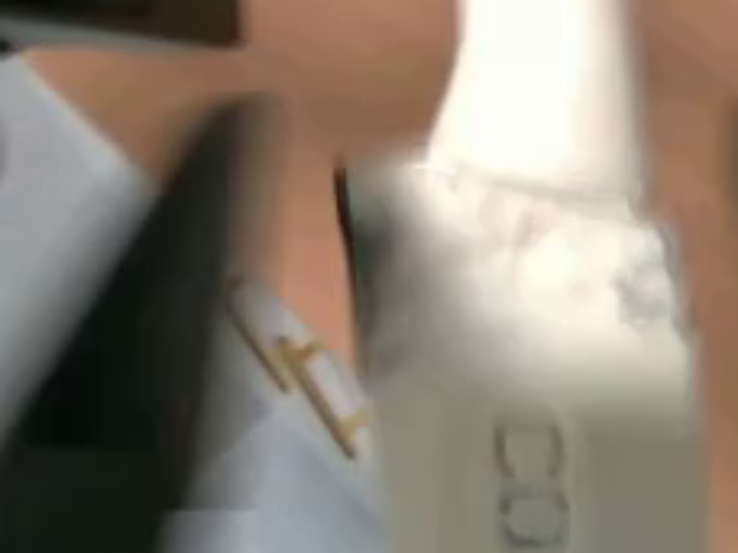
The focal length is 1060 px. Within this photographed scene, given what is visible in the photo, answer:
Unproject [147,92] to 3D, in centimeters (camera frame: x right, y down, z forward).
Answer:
(-15.3, -12.9, 73.4)

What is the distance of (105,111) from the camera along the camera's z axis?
0.736m

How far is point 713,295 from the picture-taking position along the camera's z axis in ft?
1.572

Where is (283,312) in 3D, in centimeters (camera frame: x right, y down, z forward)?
(-4.5, 1.8, 57.4)

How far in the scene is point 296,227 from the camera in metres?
0.614

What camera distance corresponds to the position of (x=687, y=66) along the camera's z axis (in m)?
0.609

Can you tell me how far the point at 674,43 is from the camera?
2.036 feet

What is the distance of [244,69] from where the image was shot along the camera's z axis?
0.715 meters

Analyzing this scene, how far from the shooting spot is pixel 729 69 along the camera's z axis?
59.8cm

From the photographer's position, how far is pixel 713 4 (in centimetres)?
63.6

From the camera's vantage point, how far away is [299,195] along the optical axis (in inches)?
24.56
